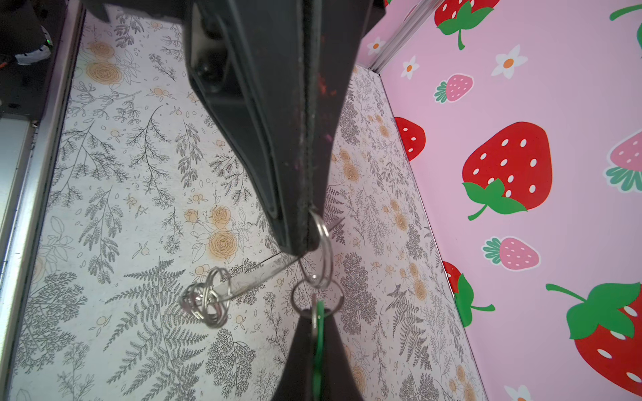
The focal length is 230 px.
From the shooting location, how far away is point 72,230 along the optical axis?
25.3 centimetres

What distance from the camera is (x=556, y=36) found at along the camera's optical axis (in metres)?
0.45

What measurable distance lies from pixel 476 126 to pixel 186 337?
702 millimetres

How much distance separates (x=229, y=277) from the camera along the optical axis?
31.3cm

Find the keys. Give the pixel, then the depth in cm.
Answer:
(317, 326), 8.3 cm

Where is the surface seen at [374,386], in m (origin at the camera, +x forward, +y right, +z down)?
(0.369, 0.094, 0.294)

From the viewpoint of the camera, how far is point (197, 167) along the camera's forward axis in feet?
1.15

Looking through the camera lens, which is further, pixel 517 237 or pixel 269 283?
pixel 517 237

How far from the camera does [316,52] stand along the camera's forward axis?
59 millimetres

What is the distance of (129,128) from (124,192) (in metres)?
0.09

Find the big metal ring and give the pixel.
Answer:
(324, 243)

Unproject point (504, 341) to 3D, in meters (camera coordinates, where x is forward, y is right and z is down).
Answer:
(0.500, 0.416, 0.305)

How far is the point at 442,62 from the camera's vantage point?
2.077 ft

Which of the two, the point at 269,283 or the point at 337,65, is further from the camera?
the point at 269,283

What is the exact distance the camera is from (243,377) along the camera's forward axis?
0.28 metres

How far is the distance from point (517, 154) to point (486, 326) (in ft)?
1.24

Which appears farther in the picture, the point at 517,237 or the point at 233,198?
the point at 517,237

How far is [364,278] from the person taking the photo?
1.434 ft

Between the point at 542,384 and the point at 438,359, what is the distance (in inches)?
8.09

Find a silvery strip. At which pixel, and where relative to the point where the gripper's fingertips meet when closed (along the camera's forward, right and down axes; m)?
(257, 273), offset (0.243, -0.088, 0.060)
